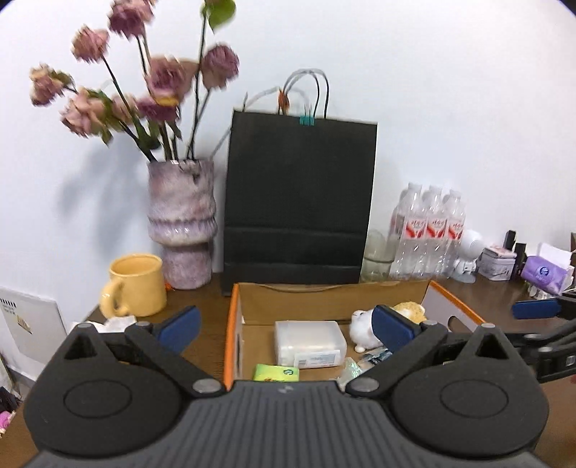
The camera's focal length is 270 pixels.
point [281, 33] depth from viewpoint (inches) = 18
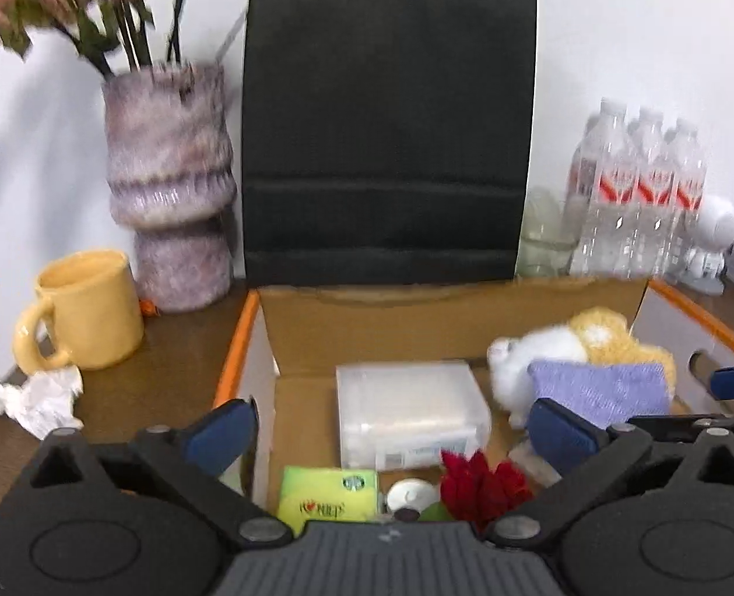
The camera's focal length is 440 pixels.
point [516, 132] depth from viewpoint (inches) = 14
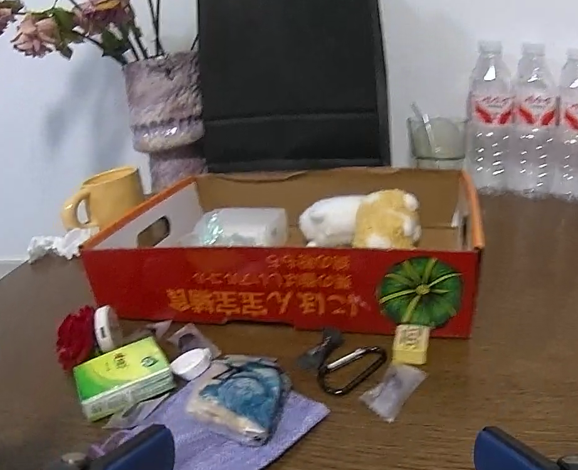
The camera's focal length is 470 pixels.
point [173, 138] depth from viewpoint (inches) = 27
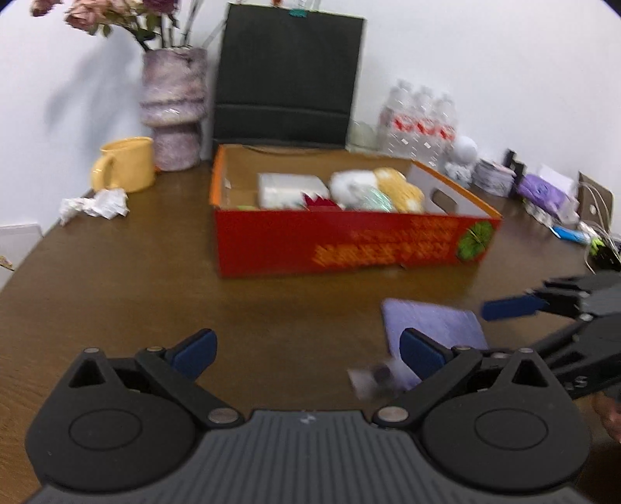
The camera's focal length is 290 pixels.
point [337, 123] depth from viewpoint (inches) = 20
